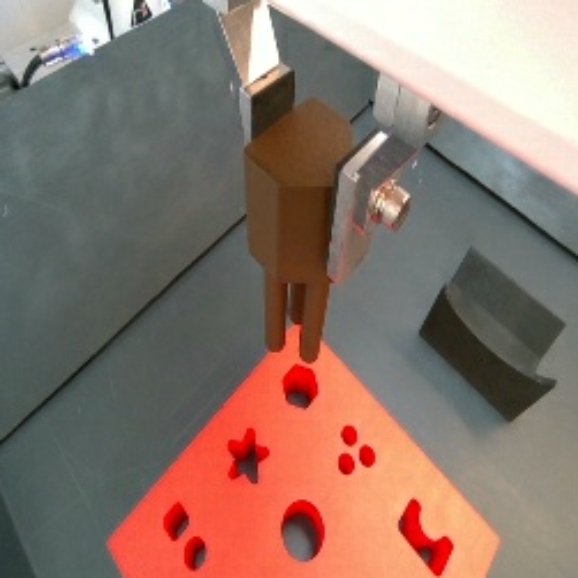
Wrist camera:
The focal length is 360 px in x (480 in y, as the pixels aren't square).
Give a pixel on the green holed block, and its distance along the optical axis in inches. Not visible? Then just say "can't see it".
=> can't see it
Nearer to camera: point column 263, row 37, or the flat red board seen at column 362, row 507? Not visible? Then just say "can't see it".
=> Point column 263, row 37 is closer to the camera.
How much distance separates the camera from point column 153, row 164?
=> 16.6 inches.
